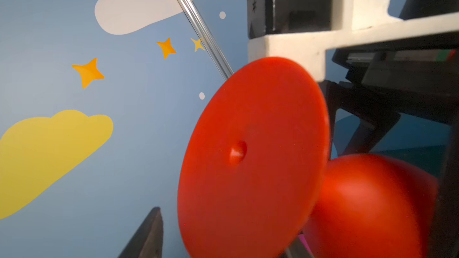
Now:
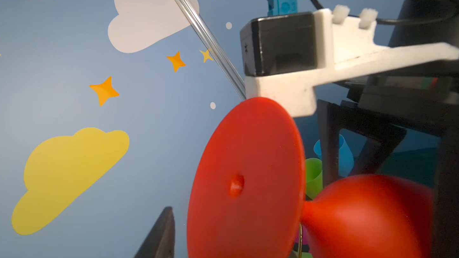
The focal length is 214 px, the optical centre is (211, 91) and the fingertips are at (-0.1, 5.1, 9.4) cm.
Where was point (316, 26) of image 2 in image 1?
out of view
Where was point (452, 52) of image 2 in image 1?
out of view
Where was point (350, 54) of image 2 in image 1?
[363, 23]
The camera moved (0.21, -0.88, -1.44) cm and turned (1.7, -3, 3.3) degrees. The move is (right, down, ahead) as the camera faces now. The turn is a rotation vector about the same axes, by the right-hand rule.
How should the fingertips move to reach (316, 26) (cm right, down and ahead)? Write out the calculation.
Match in image 1: out of view, so can't triangulate
Depth ≈ 9.7 cm
Right of the camera ≈ 4.7 cm
Down from the camera ≈ -2.7 cm
Offset = (right, down, depth) - fingertips = (4.7, -2.7, 9.7) - (-0.1, 5.1, 9.4) = (4.8, -7.8, 0.3) cm
If I closed now, would that point be between the fingertips? no
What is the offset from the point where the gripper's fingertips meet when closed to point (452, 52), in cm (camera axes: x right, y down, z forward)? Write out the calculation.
Match in image 1: out of view, so can't triangulate
Depth ≈ 9.8 cm
Right of the camera = (x - centre x) * depth / focal length = (452 - 211) * 9.8 / 214 = 11.0 cm
Down from the camera = (y - centre y) * depth / focal length = (52 - 91) * 9.8 / 214 = -1.8 cm
Offset = (right, down, depth) - fingertips = (11.0, -1.8, 9.8) - (-0.1, 5.1, 9.4) = (11.1, -6.9, 0.4) cm
If I closed now, would that point be between the fingertips? no
